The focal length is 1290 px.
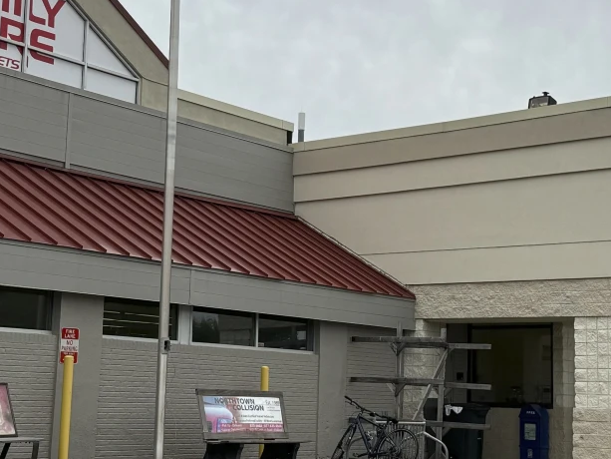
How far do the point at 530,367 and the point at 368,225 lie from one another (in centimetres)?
455

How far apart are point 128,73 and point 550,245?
10.6 m

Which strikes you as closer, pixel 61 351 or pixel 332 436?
pixel 61 351

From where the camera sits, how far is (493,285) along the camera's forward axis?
2454 centimetres

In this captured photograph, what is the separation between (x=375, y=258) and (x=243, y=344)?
5.07m

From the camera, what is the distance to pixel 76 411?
1910 centimetres

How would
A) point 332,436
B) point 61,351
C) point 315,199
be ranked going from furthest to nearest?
point 315,199
point 332,436
point 61,351

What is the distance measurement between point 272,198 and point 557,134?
661cm

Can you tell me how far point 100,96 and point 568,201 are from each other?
873cm

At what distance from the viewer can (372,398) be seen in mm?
24668

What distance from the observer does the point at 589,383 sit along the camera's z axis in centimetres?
2284

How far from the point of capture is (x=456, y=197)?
25.4 metres

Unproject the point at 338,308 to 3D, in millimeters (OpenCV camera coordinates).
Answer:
(604, 1442, 23560)

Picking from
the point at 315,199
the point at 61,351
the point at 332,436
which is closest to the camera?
the point at 61,351

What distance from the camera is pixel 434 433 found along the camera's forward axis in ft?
82.7

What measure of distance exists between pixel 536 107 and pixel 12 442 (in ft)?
44.1

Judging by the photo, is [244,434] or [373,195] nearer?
[244,434]

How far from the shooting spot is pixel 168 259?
1884cm

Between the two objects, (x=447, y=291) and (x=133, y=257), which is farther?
(x=447, y=291)

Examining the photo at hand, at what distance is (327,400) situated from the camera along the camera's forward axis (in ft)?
76.9

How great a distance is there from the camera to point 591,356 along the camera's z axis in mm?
22786

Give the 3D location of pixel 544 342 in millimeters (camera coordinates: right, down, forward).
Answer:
(4990, 2357, 26843)

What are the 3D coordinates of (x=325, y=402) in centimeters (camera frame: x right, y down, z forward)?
(37, 312, 2341)
